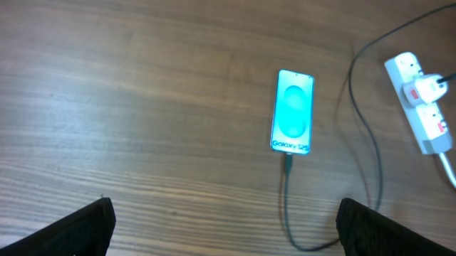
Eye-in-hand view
> If the image were mirrored left-to-right, which side would the phone @ (292, 118) be on relative to the white adapter @ (418, 89), left or right?
right
> In the image, which direction should the white adapter @ (418, 89) be nudged to increase its distance from the phone @ (292, 118), left or right?
right
